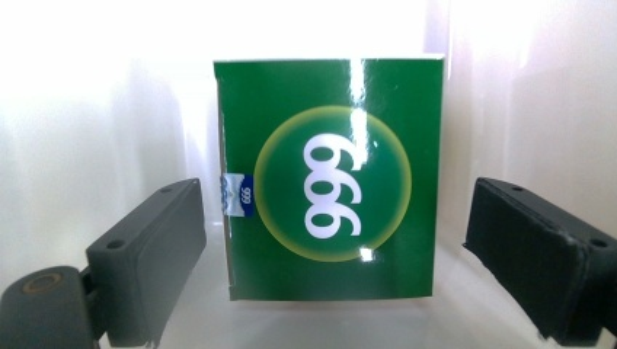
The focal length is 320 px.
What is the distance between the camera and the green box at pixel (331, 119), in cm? Approximately 10.3 cm
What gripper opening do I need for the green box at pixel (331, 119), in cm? Approximately 7.2 cm
